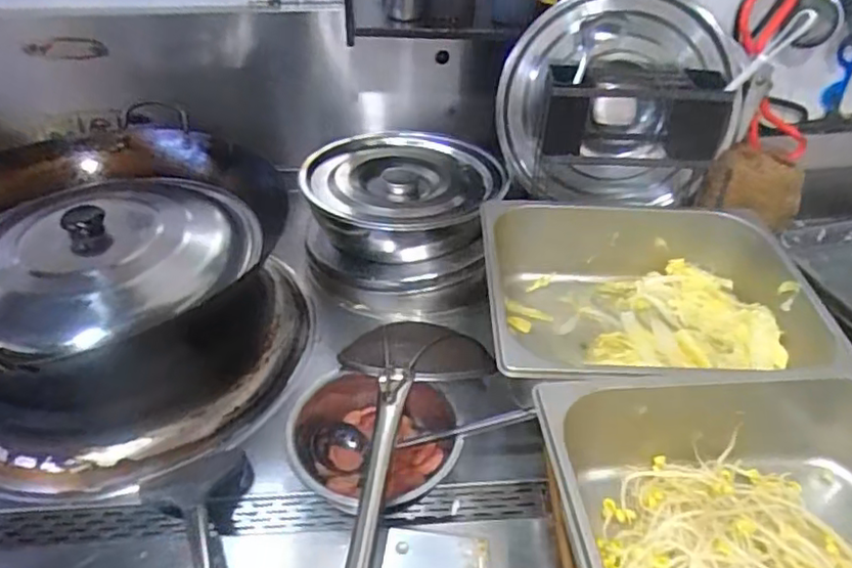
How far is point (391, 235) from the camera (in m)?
0.860
